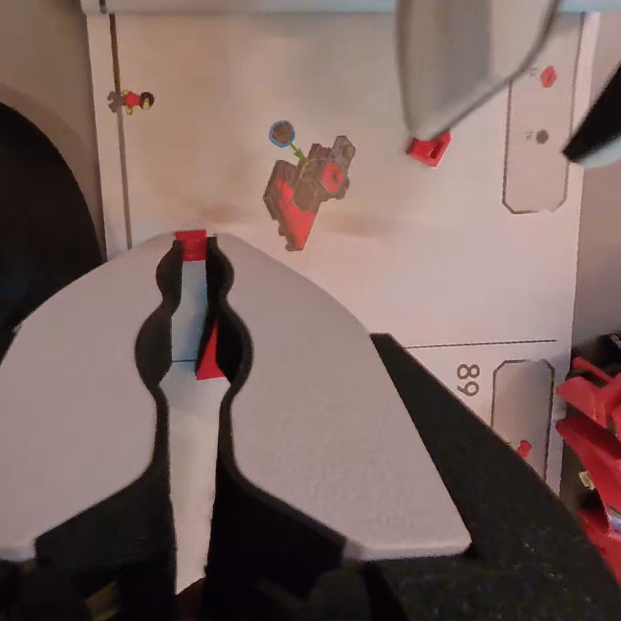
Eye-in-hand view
### which of point 572,473 and point 232,273 does the camera see from farther away
The more distant is point 572,473.

### Could you estimate how far point 56,144 is from the camera?
The depth is 5.2 inches.

### Quick one: depth of point 533,284?
It's about 6.7 inches away.

### Say whether point 133,321 is located less than 2 inches from the camera that shot this.
No.

### Please tell me the depth of point 189,48 as seen from the camera.
I'd say 5.3 inches.

### Determine whether point 209,331 is located at a distance greater than 9 inches from the camera.
No.

